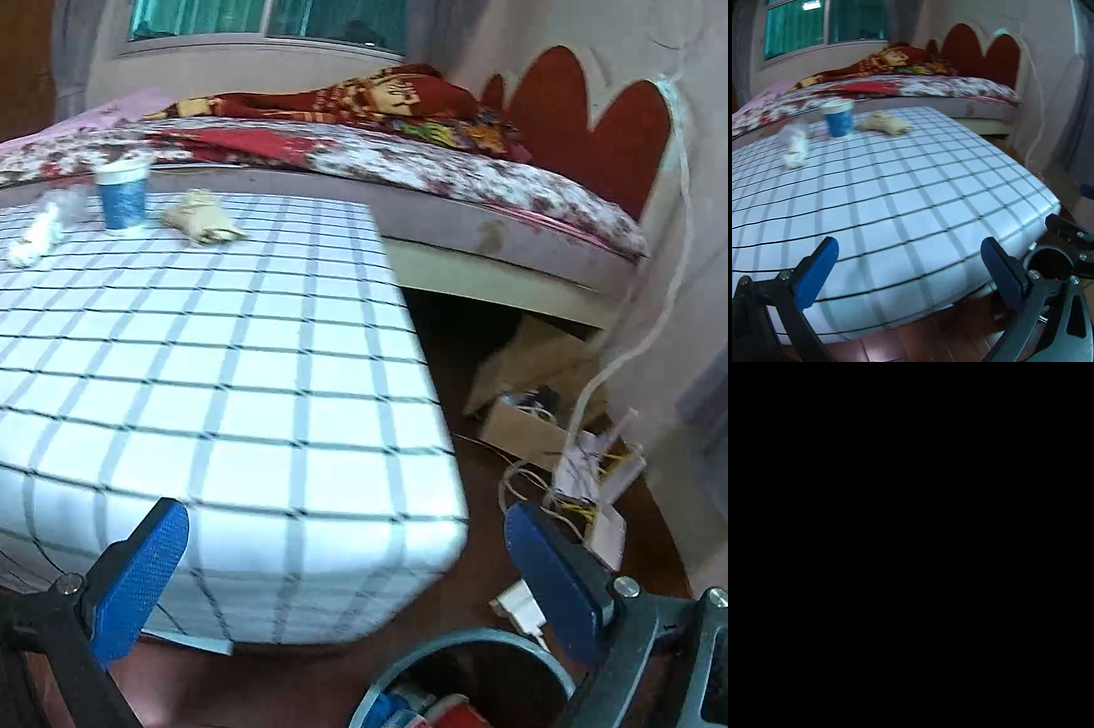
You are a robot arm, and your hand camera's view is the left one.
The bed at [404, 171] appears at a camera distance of 61.9 cm.
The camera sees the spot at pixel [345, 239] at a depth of 42.6 cm.
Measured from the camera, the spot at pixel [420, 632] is 48.2 cm away.
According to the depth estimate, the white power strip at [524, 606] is 48.7 cm from the camera.
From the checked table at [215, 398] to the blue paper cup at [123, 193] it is 31.2 cm.
